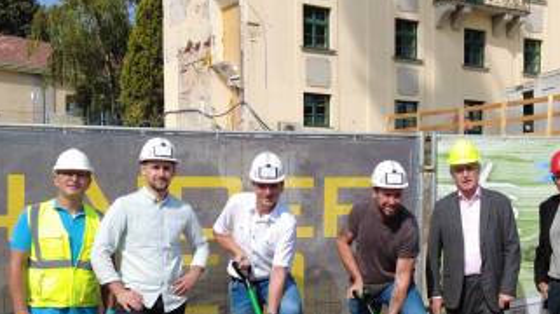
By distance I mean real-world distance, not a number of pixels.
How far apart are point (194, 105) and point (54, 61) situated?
24.2ft

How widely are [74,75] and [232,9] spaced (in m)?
9.24

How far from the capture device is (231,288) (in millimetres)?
5126

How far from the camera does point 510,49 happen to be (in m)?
31.3

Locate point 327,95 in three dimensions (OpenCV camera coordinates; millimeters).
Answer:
(1737, -2256, 27134)

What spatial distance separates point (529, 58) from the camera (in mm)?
32133

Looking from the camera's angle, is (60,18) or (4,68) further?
(4,68)

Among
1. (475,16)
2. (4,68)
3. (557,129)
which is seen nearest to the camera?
(557,129)

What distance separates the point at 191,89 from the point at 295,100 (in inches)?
210

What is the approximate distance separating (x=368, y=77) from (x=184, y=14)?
26.5ft

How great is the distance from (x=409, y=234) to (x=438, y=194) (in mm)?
985

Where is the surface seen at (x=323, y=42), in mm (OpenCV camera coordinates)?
(1612, -4161, 27180)

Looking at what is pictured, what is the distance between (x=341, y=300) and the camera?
5.95 meters

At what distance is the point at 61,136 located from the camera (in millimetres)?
5694

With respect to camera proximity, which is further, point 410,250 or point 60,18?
point 60,18

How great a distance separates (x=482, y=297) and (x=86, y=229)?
2.55 meters

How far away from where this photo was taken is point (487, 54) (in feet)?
100

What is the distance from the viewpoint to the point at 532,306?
5941 mm

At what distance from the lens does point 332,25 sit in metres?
27.1

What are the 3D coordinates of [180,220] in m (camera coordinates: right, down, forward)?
(-0.61, 0.40, 4.71)

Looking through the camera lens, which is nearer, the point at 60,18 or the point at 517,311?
the point at 517,311

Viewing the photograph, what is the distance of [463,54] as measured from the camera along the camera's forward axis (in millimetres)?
29966

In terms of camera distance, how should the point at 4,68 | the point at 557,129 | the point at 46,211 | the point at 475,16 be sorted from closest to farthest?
the point at 46,211
the point at 557,129
the point at 475,16
the point at 4,68
